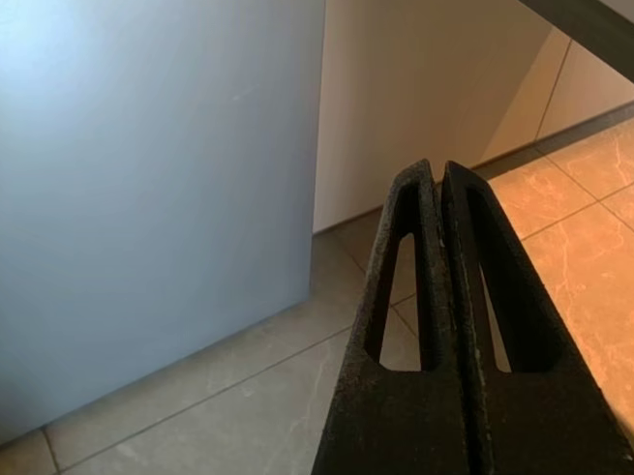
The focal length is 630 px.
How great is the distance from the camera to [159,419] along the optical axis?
1016 mm

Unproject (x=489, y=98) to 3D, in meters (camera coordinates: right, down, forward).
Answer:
(0.327, -0.265, 1.146)

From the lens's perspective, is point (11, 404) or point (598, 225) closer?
point (11, 404)

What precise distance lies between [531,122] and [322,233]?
0.503 metres

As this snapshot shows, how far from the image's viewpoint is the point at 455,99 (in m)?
1.094

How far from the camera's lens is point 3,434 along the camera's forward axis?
961 mm

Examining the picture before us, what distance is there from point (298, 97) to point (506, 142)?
2.116ft

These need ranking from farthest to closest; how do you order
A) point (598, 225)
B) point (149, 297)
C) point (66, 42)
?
point (598, 225)
point (149, 297)
point (66, 42)

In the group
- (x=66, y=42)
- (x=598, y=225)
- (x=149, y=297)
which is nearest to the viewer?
(x=66, y=42)

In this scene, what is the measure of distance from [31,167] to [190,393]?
1.631ft

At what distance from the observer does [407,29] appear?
91.7cm

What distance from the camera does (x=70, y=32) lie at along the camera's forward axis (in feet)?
1.956

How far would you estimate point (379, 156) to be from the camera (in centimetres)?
109.8

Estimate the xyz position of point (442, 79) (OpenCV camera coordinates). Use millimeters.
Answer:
(216, -271, 1040)

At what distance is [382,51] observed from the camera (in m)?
0.923

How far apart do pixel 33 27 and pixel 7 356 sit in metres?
0.464

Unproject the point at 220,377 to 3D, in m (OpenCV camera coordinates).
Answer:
(-0.155, 0.228, 1.061)

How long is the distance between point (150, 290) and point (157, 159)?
0.746 ft

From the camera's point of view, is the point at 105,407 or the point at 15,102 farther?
the point at 105,407

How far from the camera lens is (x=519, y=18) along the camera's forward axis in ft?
3.361

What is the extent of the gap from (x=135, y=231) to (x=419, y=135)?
1.769ft

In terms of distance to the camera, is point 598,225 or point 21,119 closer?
point 21,119

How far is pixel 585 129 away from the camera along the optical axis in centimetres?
149.2
